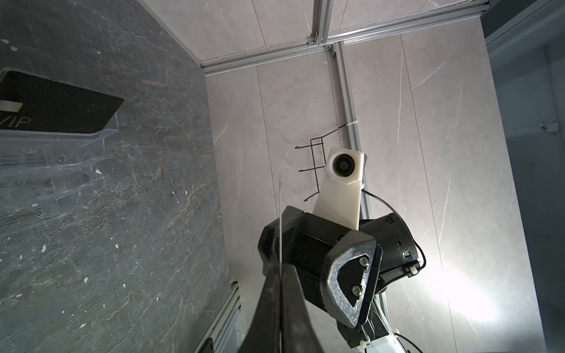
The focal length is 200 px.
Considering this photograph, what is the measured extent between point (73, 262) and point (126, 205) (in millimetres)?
95

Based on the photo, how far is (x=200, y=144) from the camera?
1.919 ft

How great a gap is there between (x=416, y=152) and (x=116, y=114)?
0.790 meters

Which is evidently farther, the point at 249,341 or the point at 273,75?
the point at 273,75

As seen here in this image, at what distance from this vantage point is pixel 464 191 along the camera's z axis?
63.7 cm

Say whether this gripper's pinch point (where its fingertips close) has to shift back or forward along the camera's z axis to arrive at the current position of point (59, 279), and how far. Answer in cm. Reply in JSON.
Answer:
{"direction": "forward", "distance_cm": 12.9}

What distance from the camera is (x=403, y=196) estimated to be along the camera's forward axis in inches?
25.85

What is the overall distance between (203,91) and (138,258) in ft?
1.641

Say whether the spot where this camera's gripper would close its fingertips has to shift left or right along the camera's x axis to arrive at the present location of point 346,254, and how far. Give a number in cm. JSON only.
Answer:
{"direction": "right", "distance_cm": 4.9}

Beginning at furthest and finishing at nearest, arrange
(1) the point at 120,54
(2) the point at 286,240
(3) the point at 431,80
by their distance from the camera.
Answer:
1. (3) the point at 431,80
2. (1) the point at 120,54
3. (2) the point at 286,240

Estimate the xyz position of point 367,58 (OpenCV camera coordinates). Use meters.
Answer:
(0.292, -0.345, 0.672)

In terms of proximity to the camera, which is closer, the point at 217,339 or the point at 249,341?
the point at 249,341

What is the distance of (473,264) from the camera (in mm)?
630

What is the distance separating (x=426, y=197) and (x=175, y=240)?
0.741m

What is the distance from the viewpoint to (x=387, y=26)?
65.0cm

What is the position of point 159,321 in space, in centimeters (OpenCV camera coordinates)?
(-21.9, 25.8, 35.3)

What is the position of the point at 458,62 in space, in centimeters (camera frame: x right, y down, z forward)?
(57.6, -32.0, 64.5)

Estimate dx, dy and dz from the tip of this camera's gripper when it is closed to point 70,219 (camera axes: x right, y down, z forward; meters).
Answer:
(-0.258, 0.009, 0.147)

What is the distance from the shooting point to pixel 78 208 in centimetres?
25.2

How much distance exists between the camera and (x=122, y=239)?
1.002ft

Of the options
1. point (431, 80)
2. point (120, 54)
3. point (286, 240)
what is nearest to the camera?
point (286, 240)

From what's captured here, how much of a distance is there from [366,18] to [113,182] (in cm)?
76.5

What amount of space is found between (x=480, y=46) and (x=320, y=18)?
54.0 centimetres

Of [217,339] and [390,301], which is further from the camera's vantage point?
[390,301]

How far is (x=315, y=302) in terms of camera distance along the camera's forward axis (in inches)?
6.56

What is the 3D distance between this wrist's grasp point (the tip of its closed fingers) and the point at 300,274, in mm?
99

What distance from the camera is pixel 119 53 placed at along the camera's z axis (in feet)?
1.133
